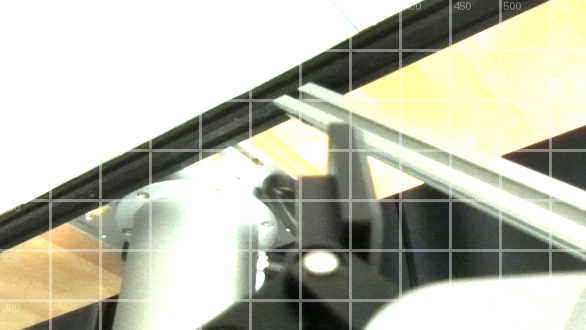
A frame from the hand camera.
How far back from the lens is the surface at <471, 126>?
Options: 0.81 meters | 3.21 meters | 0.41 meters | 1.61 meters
0.41 meters

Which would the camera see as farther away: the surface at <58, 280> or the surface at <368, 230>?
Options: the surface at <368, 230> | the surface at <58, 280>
the surface at <58, 280>

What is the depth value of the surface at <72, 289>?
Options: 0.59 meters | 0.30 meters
0.59 meters

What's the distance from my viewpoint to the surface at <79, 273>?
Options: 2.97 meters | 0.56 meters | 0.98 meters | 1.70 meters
0.56 meters

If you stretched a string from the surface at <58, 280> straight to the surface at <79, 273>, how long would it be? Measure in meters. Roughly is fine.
0.03 meters

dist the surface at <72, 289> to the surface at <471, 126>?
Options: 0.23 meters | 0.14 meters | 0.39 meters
0.39 meters

